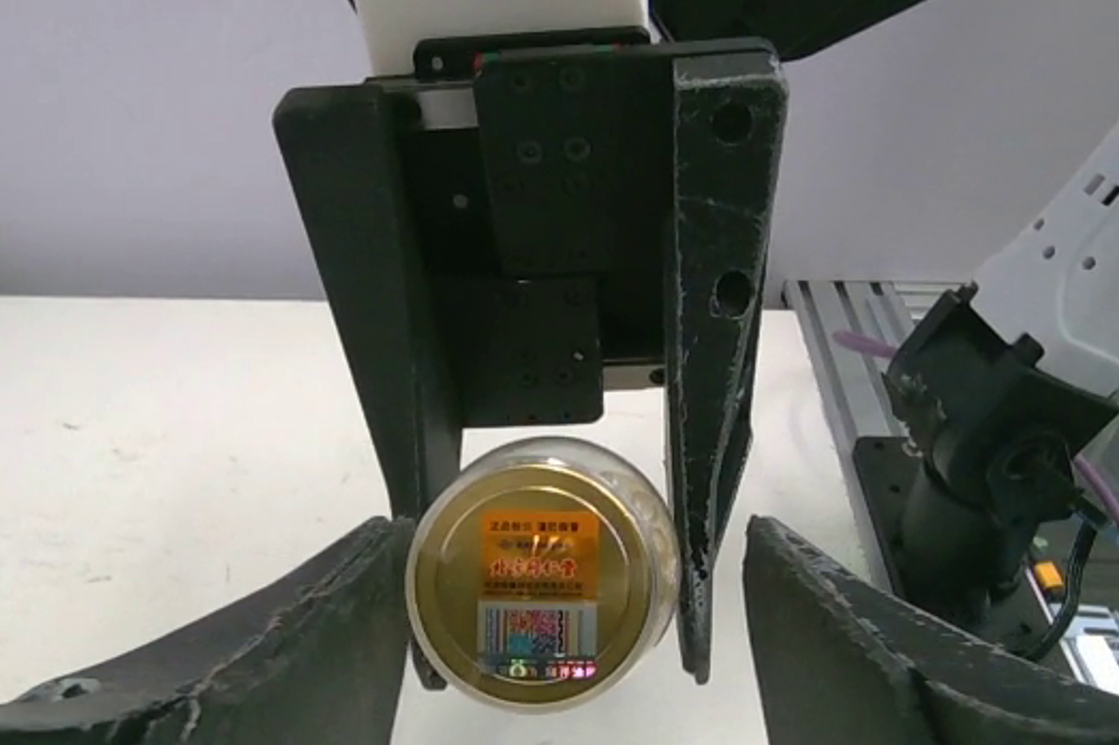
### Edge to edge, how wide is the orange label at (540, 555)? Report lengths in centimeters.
1.8 centimetres

